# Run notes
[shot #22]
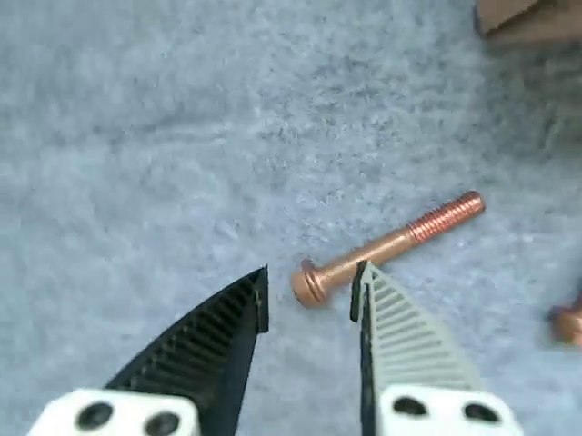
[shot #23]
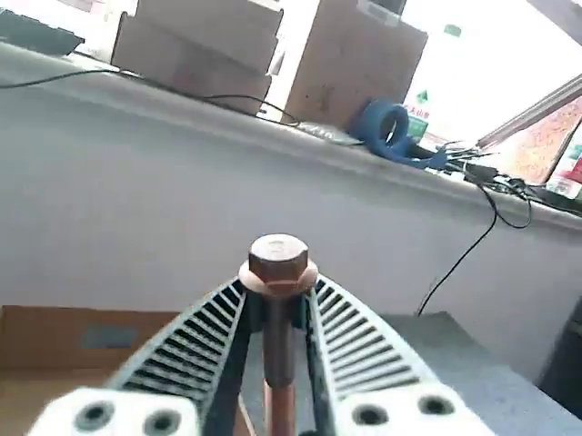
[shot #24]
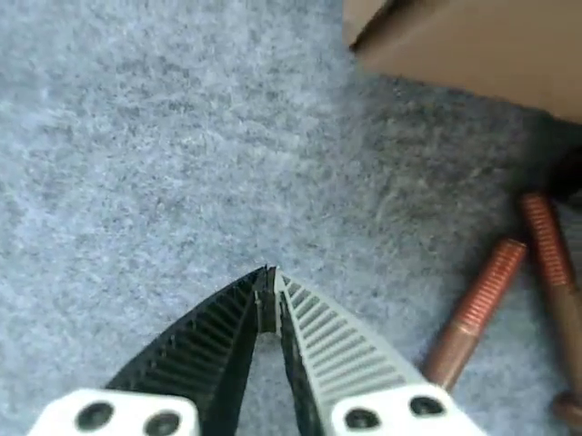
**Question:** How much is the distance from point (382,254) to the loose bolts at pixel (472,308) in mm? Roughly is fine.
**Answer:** 28 millimetres

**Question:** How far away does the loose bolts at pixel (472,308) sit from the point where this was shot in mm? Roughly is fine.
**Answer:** 112 millimetres

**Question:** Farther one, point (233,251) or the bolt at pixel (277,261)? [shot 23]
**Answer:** point (233,251)

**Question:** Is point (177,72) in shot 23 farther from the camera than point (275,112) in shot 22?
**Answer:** yes

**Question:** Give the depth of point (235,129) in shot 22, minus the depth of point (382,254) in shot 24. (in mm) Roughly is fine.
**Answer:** 28 millimetres

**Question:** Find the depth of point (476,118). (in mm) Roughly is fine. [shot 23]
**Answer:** 1315 millimetres

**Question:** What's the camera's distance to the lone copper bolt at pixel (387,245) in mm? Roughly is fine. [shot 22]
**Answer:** 147 millimetres

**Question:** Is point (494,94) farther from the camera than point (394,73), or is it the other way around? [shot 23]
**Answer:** point (494,94)

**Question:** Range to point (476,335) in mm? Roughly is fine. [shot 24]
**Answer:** 112 millimetres

